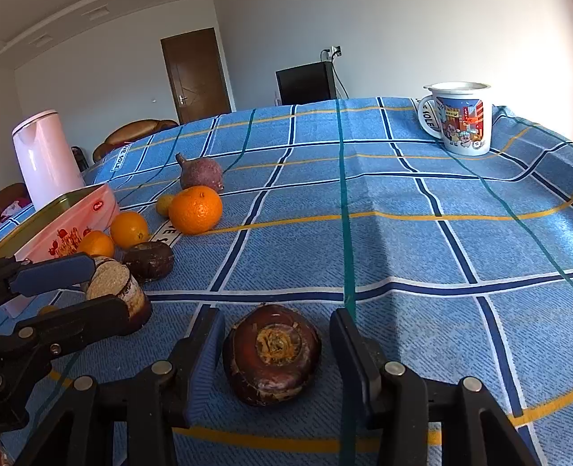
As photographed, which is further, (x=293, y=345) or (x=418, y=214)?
(x=418, y=214)

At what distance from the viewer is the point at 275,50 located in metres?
2.219

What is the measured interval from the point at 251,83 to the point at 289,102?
1497 millimetres

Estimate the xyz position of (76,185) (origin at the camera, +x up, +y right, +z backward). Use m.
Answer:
(0.107, -0.441, -0.450)

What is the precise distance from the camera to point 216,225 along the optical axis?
232 mm

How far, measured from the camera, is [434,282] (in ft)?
0.440

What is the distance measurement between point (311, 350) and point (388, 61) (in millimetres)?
1520

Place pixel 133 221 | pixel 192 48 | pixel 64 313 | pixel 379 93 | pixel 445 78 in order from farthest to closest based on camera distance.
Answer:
1. pixel 192 48
2. pixel 379 93
3. pixel 445 78
4. pixel 133 221
5. pixel 64 313

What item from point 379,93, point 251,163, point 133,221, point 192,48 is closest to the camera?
point 133,221

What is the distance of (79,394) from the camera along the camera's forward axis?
5.2 centimetres

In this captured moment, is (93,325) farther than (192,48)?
No

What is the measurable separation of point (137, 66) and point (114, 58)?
44.2cm

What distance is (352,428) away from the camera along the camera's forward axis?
0.079 m

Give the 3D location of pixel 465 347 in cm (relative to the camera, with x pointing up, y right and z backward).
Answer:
(-5.0, 8.2, -9.7)

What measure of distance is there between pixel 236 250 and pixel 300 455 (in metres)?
0.145

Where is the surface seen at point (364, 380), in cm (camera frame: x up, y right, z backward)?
(-4.4, 2.4, -7.1)

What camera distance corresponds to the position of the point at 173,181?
37.4 cm

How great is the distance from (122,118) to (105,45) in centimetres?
132.1

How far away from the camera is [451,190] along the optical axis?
224 mm

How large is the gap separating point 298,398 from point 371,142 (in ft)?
1.220

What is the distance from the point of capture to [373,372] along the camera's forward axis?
0.073 metres

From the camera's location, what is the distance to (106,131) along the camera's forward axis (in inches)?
132.85

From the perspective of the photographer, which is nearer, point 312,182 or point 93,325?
point 93,325
